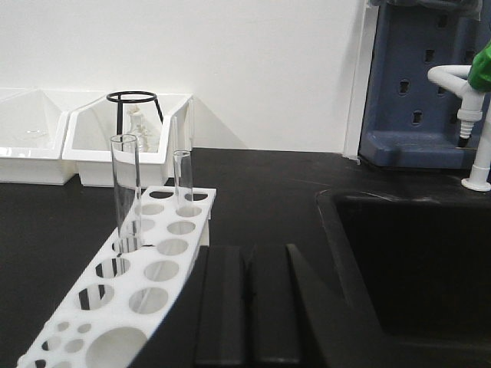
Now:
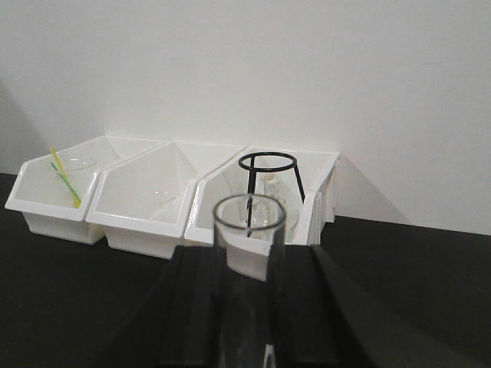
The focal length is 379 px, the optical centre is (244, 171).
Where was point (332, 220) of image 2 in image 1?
[190, 149]
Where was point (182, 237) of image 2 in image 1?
[60, 158]
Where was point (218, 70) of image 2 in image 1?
[79, 21]
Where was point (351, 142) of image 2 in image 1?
[200, 85]
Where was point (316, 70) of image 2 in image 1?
[168, 24]
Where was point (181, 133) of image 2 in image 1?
[46, 80]
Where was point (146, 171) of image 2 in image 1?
[13, 113]
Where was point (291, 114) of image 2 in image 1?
[150, 62]
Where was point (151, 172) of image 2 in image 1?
[19, 115]
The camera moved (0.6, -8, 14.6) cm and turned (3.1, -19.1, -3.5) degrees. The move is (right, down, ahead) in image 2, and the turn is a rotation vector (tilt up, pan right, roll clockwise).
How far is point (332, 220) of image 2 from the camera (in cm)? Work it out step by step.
Match in image 1: (190, 149)
Lens distortion: small
Without the rotation = (190, 149) rotated by (-3.1, 19.1, 3.5) degrees = (318, 170)
Parallax in y = 170 − 220 = -50 px
Pixels from centre = 170 − 171 = -1 px
Depth = (focal length × move down − pixels from centre × move ahead) ÷ parallax = (379 × (-8) − (-1) × 14.6) ÷ (-50) = (-3032 − (-14.6)) ÷ (-50) = -3017.4 ÷ (-50) = 60.3 cm
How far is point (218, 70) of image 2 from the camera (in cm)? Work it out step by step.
Match in image 1: (79, 21)
Lens distortion: small
Without the rotation = (79, 21) rotated by (-3.1, 19.1, 3.5) degrees = (224, 50)
Parallax in y = 50 − 70 = -20 px
Pixels from centre = 50 − 171 = -121 px
Depth = (focal length × move down − pixels from centre × move ahead) ÷ parallax = (379 × (-8) − (-121) × 14.6) ÷ (-20) = (-3032 − (-1766.6)) ÷ (-20) = -1265.4 ÷ (-20) = 63.3 cm
